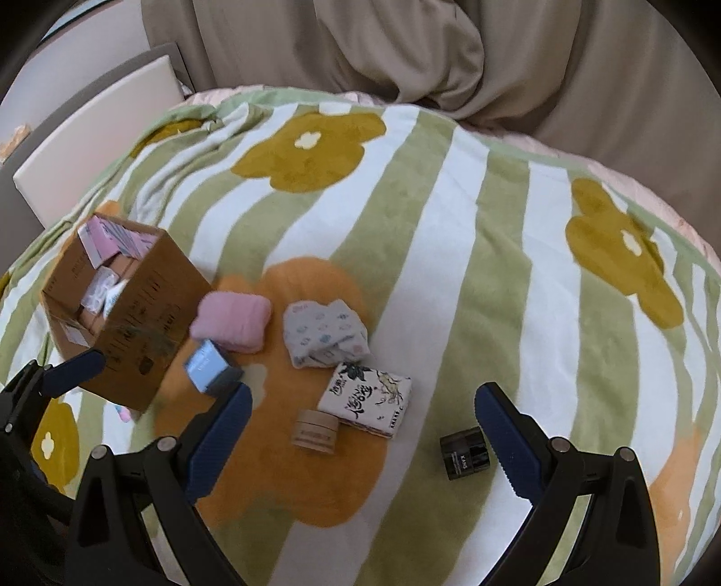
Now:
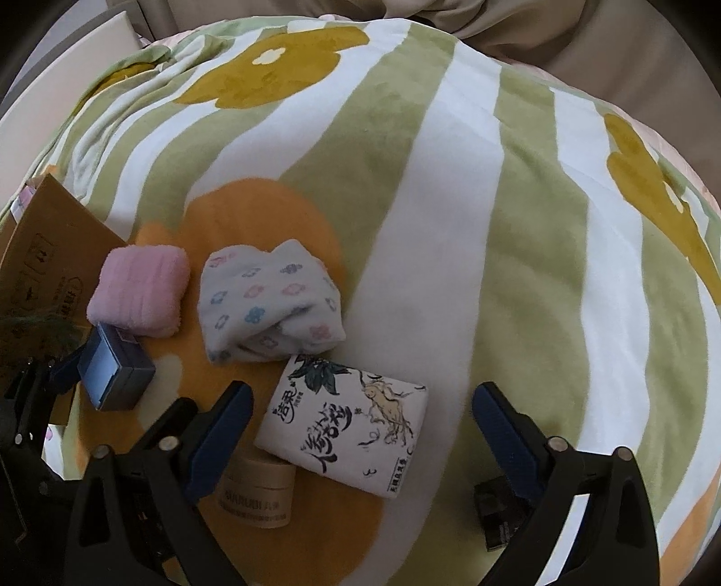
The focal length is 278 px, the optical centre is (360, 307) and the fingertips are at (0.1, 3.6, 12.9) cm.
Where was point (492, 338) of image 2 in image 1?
[455, 356]
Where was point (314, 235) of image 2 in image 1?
[351, 295]
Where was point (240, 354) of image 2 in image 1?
[310, 362]
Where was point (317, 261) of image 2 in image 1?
[354, 312]
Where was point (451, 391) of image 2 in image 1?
[426, 384]
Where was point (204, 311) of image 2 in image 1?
[292, 336]
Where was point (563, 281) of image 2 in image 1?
[508, 322]
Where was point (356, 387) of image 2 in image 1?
[374, 377]
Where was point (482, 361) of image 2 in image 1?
[447, 369]
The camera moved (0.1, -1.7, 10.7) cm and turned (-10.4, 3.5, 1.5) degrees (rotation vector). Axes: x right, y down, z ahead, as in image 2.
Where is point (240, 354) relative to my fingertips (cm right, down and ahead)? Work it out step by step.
Same point in image 1: (310, 362)
Lens distortion: too large to triangulate
Estimated depth ≈ 11.0 cm
Right of the camera ≈ -5.1 cm
Down from the camera ≈ 2.0 cm
From the fingertips = (right, down, depth) − fingertips = (-5.1, 2.0, 11.0) − (0.1, 3.6, 12.9) = (-5.2, -1.6, -1.9) cm
Between the fingers? no
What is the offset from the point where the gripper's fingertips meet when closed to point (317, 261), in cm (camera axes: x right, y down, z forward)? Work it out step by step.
Same point in image 1: (354, 312)
Lens distortion: too large to triangulate
Estimated depth ≈ 12.4 cm
Right of the camera = (x − centre x) × depth / focal length = (317 − 360) × 12.4 / 278 = -1.9 cm
Down from the camera = (y − centre y) × depth / focal length = (261 − 307) × 12.4 / 278 = -2.1 cm
From the fingertips = (right, down, depth) − fingertips = (-1.9, -2.1, 12.4) − (0.1, 3.6, 12.9) = (-2.0, -5.7, -0.5) cm
Between the fingers? no
